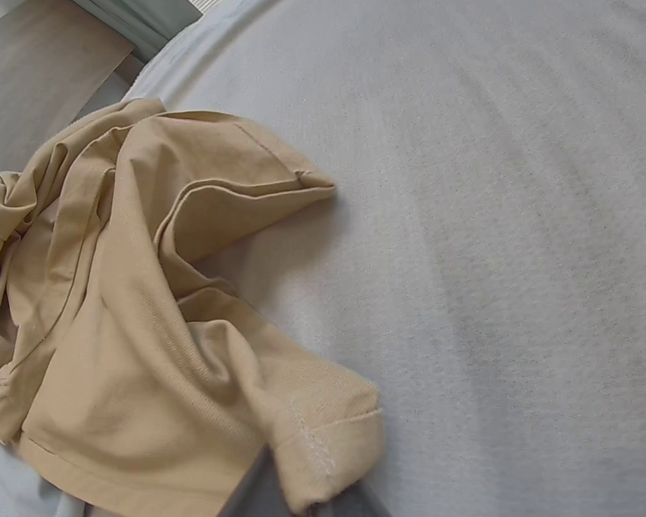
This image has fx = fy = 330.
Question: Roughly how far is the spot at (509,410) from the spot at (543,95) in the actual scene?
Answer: 9.6 cm.

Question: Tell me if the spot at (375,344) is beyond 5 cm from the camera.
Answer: Yes.

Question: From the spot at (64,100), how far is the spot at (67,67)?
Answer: 12.8 cm.

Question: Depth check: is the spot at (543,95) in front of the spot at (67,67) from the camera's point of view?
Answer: Yes.

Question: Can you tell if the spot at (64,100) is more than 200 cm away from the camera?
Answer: No.

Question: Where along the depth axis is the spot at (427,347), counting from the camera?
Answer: 8.0 cm.

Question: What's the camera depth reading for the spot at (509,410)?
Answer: 6.3 cm.

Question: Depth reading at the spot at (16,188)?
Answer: 14.5 cm.

